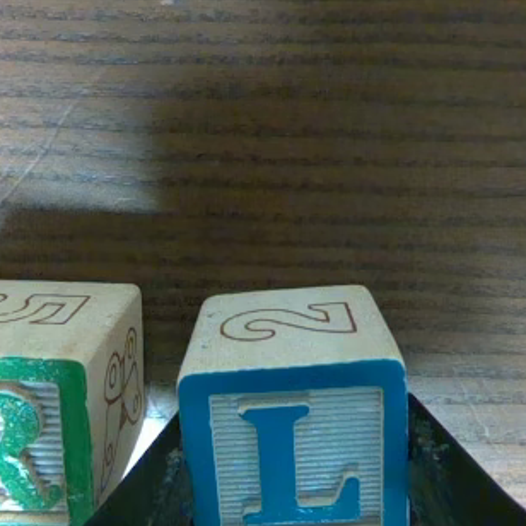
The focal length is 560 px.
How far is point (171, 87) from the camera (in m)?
0.09
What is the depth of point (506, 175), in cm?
9.5
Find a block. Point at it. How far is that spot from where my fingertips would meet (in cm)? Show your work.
Where the fingertips would meet: pixel (282, 450), depth ≈ 9.5 cm
Block: pixel (294, 369), depth ≈ 7.4 cm
Ahead = object depth − fingertip depth = 7.4 − 9.5 = -2.1 cm
Right of the fingertips ≈ 0.2 cm
Down from the fingertips ≈ -1.8 cm
Distance = √(ahead² + right² + down²) = √((-2.1)² + 0.2² + (-1.8)²) = 2.8 cm
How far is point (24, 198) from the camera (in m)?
0.10
